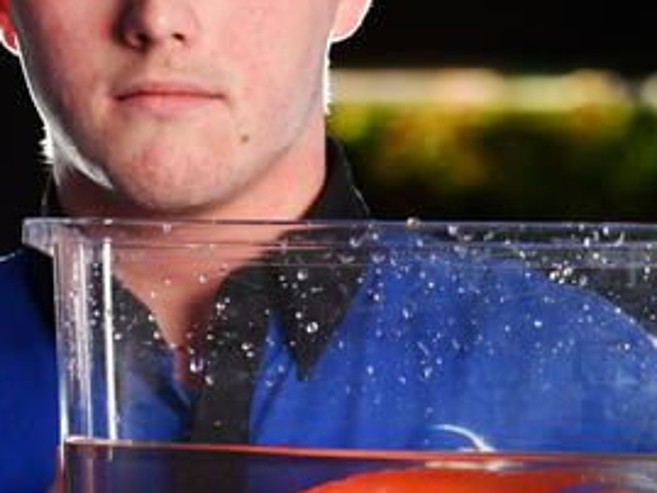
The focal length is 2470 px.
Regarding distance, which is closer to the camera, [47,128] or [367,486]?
[367,486]

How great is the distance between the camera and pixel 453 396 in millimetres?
990

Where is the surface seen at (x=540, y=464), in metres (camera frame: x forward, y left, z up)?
(0.97, -0.08, -0.09)

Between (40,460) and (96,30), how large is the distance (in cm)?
24

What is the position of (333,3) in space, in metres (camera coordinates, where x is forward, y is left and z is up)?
(1.32, 0.00, 0.13)

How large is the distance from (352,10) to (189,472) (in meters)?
0.49

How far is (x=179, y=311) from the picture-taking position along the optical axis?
101 centimetres

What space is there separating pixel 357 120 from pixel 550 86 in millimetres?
1138

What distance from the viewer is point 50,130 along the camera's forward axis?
1.29 metres

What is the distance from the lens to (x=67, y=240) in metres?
1.02

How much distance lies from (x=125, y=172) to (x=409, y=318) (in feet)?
0.84

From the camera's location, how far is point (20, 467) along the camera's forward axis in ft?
4.28

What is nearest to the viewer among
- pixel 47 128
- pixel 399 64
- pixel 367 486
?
pixel 367 486

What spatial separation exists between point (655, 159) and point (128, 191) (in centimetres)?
1147

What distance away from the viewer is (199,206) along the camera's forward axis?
4.11 feet

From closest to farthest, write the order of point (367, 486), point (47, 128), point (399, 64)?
point (367, 486)
point (47, 128)
point (399, 64)

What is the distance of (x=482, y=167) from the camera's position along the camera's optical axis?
12.6 metres

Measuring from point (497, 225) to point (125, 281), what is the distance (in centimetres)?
15

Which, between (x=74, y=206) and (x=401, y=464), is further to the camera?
(x=74, y=206)

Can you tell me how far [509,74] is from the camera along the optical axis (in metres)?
12.3

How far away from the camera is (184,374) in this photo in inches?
39.4

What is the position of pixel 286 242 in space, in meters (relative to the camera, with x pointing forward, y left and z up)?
(1.01, 0.02, 0.00)
